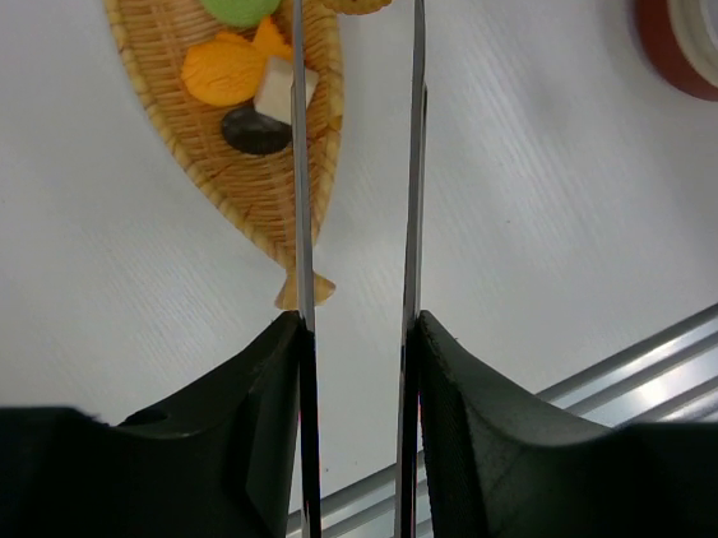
Is it more than 14 centimetres from the camera to pixel (148, 358)? Answer yes or no. -> Yes.
How far back from the lens is pixel (586, 208)? -> Roughly 29.9 centimetres.
Answer this for the image: pixel (549, 128) closer to the camera than pixel (476, 372)? Answer yes or no. -> No.
From this vantage point, how far off is pixel (398, 63)? -> Roughly 27.4 centimetres.
